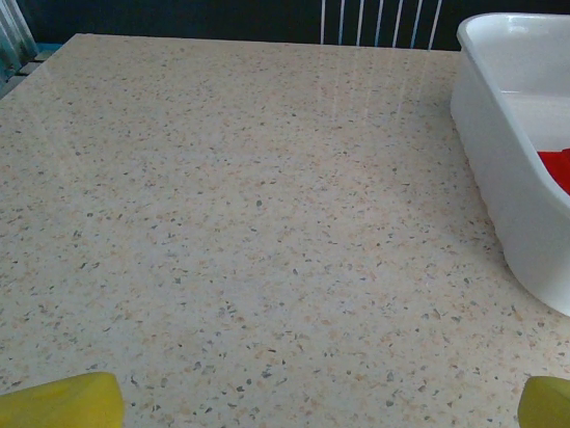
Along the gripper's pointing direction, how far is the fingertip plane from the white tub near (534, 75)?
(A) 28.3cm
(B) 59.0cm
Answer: A
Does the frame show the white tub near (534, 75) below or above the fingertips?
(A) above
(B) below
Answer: A
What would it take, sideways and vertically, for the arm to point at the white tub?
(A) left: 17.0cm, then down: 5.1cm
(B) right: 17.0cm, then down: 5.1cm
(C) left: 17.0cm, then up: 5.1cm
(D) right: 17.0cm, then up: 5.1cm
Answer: D
